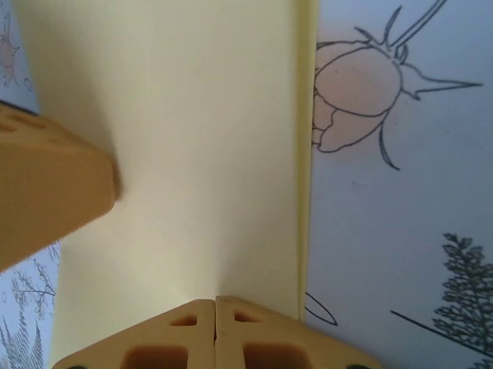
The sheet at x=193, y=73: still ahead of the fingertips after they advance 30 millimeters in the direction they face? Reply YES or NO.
NO
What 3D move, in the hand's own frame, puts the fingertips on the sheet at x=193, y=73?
5 millimeters left, 52 millimeters up, 15 millimeters forward
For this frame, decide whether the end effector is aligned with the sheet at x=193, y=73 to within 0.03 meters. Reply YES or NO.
NO
